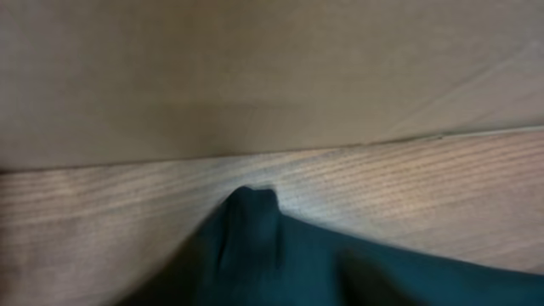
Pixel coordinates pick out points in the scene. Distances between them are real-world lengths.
distance the point at (64, 202) to the point at (199, 147) - 12.8 cm.
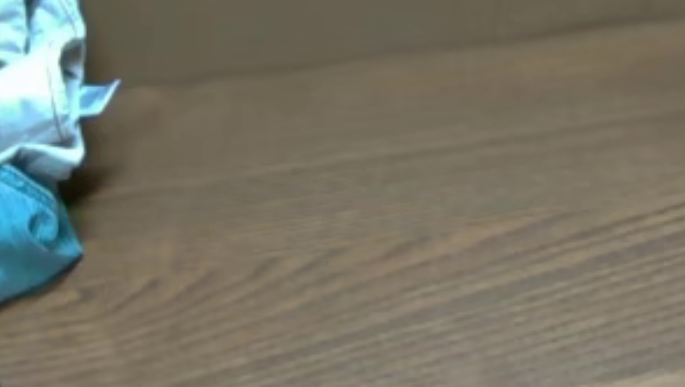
distance the point at (665, 234) to the point at (203, 292) - 24.5 cm.
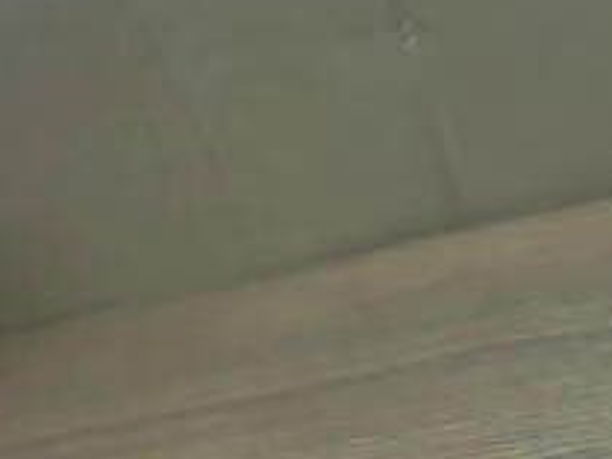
distance the point at (301, 216) to the point at (551, 248) - 18.0 cm.
